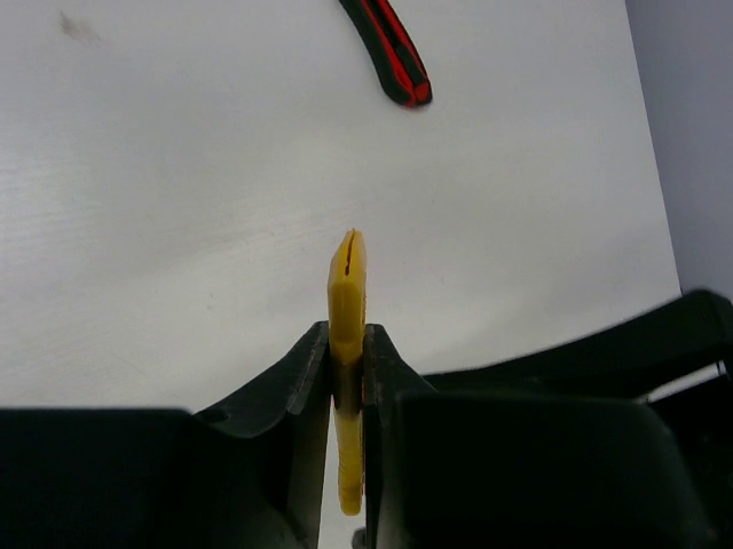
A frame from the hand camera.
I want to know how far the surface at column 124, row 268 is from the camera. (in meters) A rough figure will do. Approx. 0.26 meters
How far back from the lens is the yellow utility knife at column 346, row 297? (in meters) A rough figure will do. Approx. 0.10 meters
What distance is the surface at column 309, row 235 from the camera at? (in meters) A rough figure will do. Approx. 0.32 meters
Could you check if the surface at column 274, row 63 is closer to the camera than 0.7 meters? Yes
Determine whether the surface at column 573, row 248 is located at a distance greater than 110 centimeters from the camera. No
